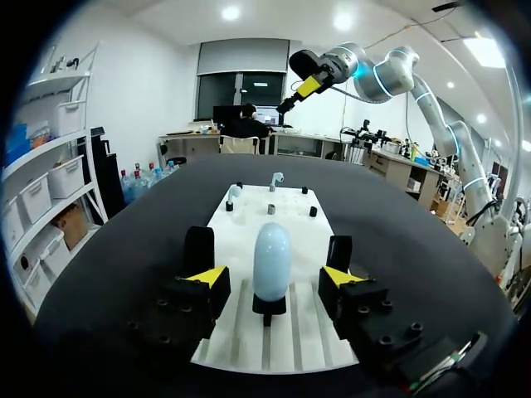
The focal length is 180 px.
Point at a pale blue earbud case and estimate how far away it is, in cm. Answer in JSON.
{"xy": [271, 259], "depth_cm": 9.5}
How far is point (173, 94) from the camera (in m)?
2.089
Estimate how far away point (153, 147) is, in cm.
197.9
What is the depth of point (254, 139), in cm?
172.0
